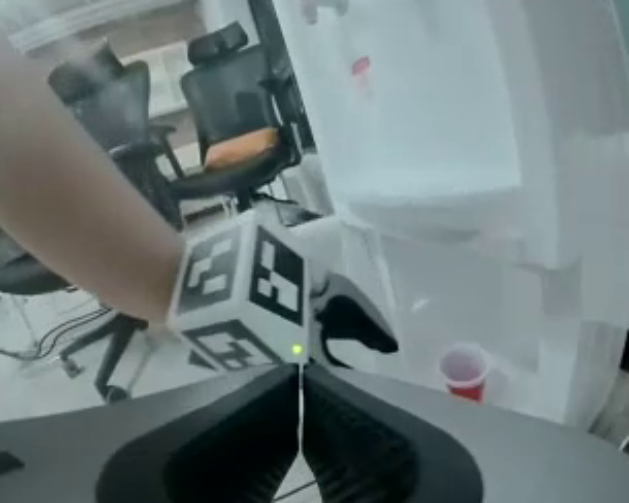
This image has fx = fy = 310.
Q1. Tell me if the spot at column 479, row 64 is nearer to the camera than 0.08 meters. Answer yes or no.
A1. no

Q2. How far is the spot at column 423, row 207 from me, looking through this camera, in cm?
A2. Looks like 25 centimeters.

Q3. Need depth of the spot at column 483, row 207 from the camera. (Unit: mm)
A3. 206 millimeters from the camera.

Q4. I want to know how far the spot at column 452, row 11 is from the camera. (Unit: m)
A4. Its depth is about 0.17 meters.

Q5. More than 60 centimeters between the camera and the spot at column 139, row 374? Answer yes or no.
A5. yes

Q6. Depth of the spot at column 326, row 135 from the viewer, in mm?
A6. I'd estimate 367 millimeters.

